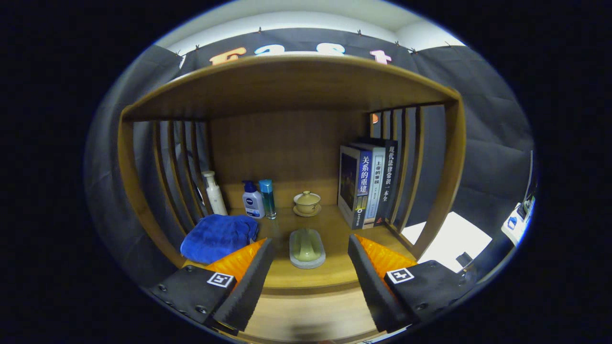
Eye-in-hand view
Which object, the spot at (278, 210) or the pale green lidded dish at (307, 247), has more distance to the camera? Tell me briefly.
The spot at (278, 210).
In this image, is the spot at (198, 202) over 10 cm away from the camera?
Yes
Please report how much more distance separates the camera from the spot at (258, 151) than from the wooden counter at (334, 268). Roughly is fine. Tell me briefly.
By about 19 cm.
